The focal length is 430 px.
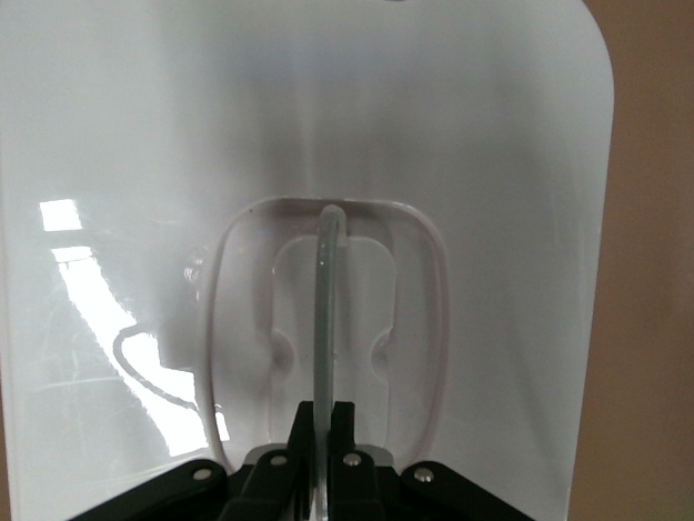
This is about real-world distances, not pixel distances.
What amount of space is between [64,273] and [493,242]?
193 millimetres

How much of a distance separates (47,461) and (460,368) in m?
0.191

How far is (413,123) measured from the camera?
7.70 inches

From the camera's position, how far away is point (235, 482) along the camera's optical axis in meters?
0.115

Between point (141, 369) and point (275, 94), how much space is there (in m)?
0.132

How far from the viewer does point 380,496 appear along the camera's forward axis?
0.099 meters

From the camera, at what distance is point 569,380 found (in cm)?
23.9

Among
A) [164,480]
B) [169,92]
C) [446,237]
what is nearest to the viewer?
[164,480]

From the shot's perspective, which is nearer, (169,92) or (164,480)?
(164,480)

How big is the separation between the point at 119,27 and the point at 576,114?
0.215 m

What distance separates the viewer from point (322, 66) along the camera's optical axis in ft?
0.604

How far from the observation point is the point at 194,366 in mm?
189

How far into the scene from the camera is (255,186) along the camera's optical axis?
0.189m

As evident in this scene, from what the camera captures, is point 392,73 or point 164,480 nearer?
point 164,480

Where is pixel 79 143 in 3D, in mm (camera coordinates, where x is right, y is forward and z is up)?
(-109, 175, 47)

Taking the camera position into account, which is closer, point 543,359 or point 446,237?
point 446,237

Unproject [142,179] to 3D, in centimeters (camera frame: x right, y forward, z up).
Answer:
(-8.6, 18.2, 3.4)

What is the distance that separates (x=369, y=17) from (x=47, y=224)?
0.518 feet

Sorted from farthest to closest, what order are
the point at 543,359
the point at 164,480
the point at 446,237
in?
the point at 543,359, the point at 446,237, the point at 164,480

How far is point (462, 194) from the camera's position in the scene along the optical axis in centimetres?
20.6

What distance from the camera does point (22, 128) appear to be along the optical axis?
16.8 centimetres

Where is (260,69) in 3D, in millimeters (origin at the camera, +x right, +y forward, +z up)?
(-36, 182, 81)

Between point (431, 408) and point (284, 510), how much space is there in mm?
131
